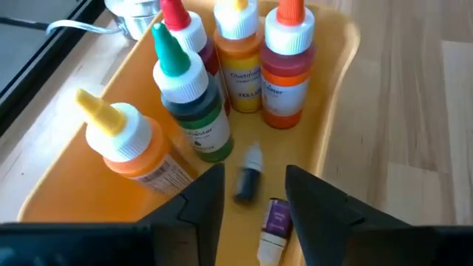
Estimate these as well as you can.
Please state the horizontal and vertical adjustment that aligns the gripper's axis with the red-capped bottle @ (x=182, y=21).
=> left by 4.2 centimetres, up by 7.0 centimetres
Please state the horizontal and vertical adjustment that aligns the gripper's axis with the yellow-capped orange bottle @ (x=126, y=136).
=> left by 6.3 centimetres, up by 1.6 centimetres
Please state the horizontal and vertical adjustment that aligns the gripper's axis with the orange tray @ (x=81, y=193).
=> left by 10.7 centimetres, down by 2.9 centimetres
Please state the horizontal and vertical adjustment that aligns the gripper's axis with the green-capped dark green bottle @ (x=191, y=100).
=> left by 3.6 centimetres, up by 2.7 centimetres
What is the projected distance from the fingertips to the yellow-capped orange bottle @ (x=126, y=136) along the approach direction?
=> 0.9 centimetres
